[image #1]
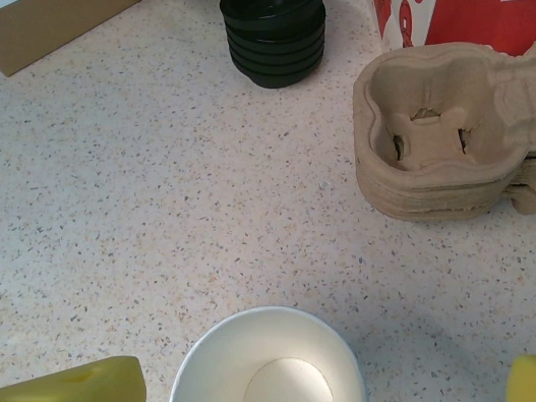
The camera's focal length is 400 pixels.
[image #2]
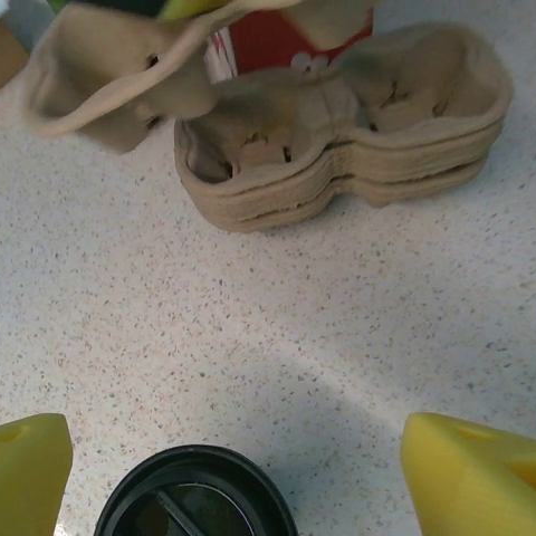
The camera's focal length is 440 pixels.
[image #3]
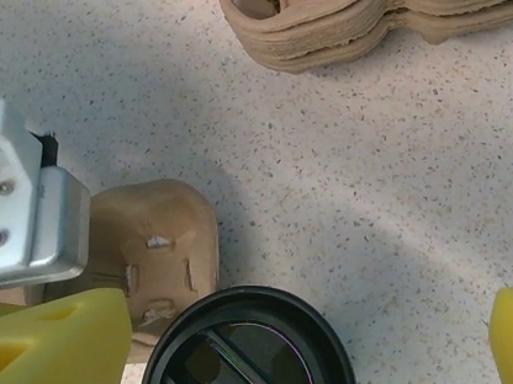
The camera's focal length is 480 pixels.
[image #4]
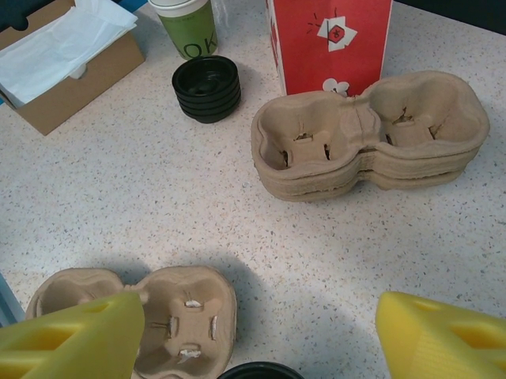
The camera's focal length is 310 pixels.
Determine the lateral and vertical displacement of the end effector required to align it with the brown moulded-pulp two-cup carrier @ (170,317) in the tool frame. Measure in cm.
left by 9.0 / down by 18.8
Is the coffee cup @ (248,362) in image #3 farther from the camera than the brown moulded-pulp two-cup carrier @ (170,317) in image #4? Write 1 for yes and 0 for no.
0
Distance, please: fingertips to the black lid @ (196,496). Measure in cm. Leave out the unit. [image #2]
10.2
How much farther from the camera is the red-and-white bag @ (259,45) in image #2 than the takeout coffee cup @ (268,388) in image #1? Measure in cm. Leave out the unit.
4.7
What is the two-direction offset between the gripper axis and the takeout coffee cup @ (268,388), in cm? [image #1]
left by 3.7 / down by 14.9
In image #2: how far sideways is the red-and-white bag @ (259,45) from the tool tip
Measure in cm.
right by 2.0
